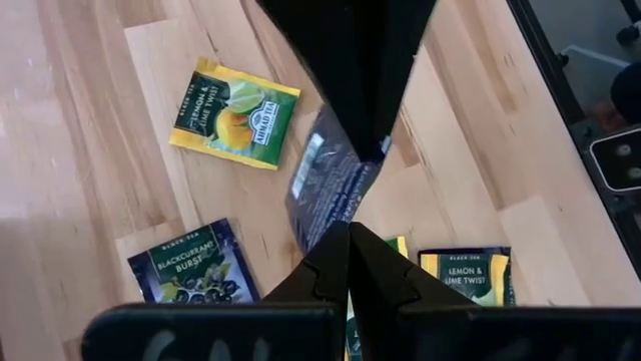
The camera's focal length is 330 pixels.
> Suppose the image is cut down the middle and the two halves trade places. Would the green packet @ [192, 271] then sit in the left-hand half?
No.
> Which way, left or right, would the lemon-lime tea packet @ [236, 108] travel in the picture if someone kicked it straight away from the dark blue blackcurrant packet @ [333, 179]?
Left.
> Using a heat-style depth colormap where near is light and far is dark, would the green packet @ [192, 271] or the dark blue blackcurrant packet @ [333, 179] be the lighter patch? Answer the green packet @ [192, 271] or the dark blue blackcurrant packet @ [333, 179].
The dark blue blackcurrant packet.
> As the camera sees it, on which side, right or left, is the lemon-lime tea packet @ [236, 108] free to be touched without a sideways swipe also catching the dark blue blackcurrant packet @ [333, 179]?
Left.
> Which fits the blank to make this false, farther from or closer to: 'the lemon-lime tea packet @ [236, 108] is ___ the camera than the dark blue blackcurrant packet @ [333, 179]'?
Closer to.
